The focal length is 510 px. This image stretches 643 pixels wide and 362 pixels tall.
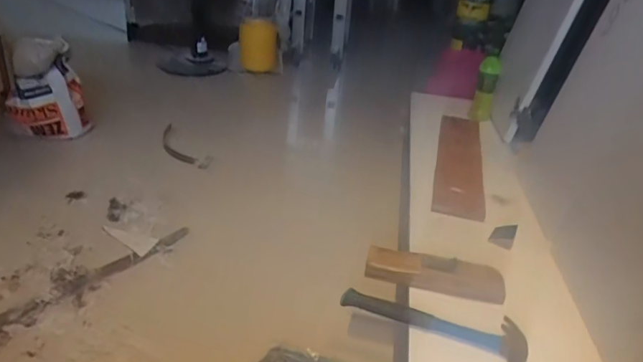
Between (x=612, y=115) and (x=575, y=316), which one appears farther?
(x=612, y=115)

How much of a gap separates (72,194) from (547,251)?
114.2 centimetres

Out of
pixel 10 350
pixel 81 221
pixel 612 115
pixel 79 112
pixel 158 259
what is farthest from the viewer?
pixel 79 112

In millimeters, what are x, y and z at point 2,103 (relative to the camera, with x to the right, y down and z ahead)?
(-949, -231, 1539)

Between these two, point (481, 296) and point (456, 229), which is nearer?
point (481, 296)

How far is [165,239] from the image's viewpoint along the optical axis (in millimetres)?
1150

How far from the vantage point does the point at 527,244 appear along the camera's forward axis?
3.314 feet

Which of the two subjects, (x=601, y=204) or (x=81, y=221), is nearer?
(x=601, y=204)

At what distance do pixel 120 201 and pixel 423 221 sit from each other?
0.73 metres

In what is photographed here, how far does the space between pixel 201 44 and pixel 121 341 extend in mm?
1944

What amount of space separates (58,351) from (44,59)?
1035mm

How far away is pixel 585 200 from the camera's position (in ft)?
3.29

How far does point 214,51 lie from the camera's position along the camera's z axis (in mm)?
2606

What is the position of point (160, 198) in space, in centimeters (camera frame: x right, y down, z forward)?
(-40.8, 4.5, 130.4)

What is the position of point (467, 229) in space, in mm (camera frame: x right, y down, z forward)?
(312, 103, 1083)

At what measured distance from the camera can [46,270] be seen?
1.03 m

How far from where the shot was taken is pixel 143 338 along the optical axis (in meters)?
0.88

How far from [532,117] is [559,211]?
0.43 meters

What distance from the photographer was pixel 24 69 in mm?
1531

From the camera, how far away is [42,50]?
1.55 m

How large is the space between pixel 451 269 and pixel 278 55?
77.59 inches

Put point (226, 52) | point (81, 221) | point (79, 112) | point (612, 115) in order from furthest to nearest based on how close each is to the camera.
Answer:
point (226, 52), point (79, 112), point (81, 221), point (612, 115)

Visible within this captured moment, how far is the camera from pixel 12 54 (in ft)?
4.89
